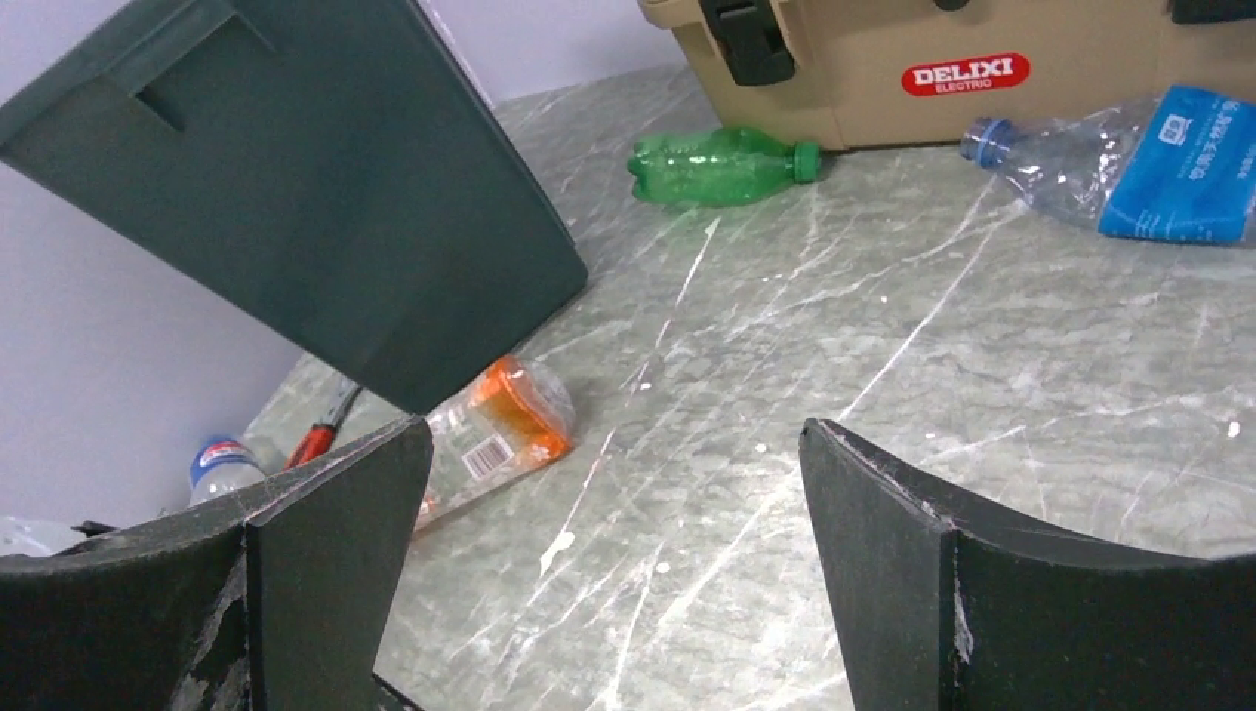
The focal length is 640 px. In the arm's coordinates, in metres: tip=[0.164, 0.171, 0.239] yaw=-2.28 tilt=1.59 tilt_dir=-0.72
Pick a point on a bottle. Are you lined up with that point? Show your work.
Bottle: pixel (1139, 174)
Spot straight below the gripper: (862, 681)
Gap right in the picture ≈ 0.216 m
Gap up in the picture ≈ 0.229 m
Picture right, in the arm's axes = (cos(yaw), sin(yaw)) = (cos(-2.28), sin(-2.28)) = (-0.651, -0.759)
Picture up, in the arm's axes = (-sin(yaw), cos(yaw)) = (0.759, -0.651)
Move = gap right × picture right + gap up × picture up = 0.216 × (-0.651, -0.759) + 0.229 × (0.759, -0.651) = (0.033, -0.313) m
Goal = tip + move = (0.164, 0.171) + (0.033, -0.313) = (0.197, -0.142) m
Length of the move = √(0.033² + (-0.313)²) = 0.315 m
Lined up (within 0.02 m)? 0.315 ≥ 0.02, so no
